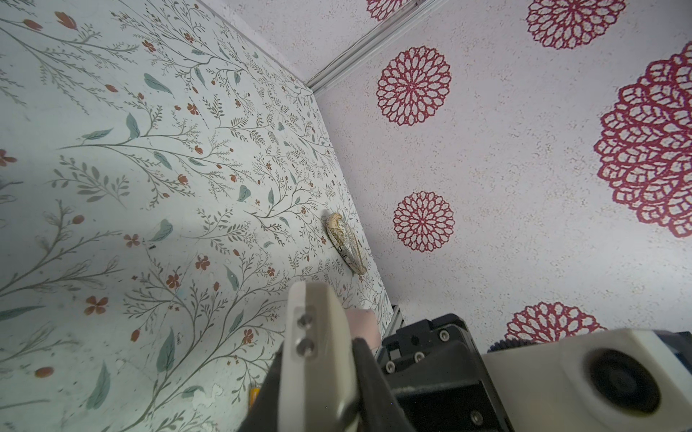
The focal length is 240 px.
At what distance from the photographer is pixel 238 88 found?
1.454 ft

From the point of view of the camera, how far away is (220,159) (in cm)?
34.3

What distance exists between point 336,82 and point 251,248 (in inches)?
26.77

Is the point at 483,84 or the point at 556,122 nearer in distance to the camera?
the point at 556,122

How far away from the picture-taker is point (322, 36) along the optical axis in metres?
0.679

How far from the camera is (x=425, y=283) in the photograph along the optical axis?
0.734 meters

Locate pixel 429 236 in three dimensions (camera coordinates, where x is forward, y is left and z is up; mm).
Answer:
(720, -310, -63)

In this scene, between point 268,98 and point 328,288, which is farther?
point 268,98

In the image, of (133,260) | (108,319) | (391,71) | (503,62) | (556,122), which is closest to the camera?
(108,319)

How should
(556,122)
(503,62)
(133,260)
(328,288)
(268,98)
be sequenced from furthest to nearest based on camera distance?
(503,62), (556,122), (268,98), (133,260), (328,288)

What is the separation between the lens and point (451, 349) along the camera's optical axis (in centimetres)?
13.8

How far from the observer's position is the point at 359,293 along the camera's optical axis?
56.8cm

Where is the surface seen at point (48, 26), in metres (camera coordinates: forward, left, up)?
(0.220, 0.253, 0.162)

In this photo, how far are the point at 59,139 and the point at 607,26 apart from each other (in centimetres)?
95.1

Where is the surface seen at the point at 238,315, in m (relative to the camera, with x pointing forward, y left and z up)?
(0.281, 0.100, -0.111)

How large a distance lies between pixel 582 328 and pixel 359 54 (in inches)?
35.47

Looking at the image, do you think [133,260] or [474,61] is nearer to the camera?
[133,260]

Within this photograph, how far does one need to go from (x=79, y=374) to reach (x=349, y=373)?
209 mm

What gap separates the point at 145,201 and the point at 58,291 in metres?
0.094

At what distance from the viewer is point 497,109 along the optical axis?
2.048 feet

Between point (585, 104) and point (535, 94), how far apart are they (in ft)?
0.313

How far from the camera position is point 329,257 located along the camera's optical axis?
50.5cm

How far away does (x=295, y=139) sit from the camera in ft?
1.849
